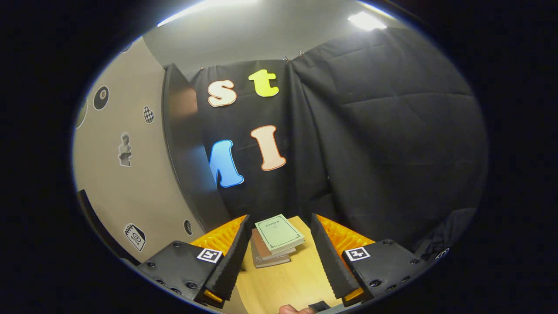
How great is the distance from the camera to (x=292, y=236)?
51.2cm

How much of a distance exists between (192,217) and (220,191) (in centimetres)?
46.7

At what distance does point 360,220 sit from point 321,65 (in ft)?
3.653

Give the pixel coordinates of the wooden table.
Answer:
(287, 279)

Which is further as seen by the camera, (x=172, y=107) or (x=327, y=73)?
(x=327, y=73)

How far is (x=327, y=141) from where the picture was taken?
761 mm

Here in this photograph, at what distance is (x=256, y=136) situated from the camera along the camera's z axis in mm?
836

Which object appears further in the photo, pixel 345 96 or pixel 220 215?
pixel 345 96

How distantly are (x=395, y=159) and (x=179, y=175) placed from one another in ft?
2.614

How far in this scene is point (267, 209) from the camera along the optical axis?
845mm

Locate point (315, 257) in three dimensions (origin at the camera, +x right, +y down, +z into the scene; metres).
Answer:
(0.156, 0.480, 0.457)

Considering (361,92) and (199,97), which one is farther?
(199,97)

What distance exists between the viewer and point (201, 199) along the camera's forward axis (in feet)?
1.173

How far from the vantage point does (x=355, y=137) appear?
627 millimetres

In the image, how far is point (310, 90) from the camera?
807mm

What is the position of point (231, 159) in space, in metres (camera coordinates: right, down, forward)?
(-0.275, -0.004, 0.756)

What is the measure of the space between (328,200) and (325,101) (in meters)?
0.712

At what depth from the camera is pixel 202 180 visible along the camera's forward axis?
0.426m
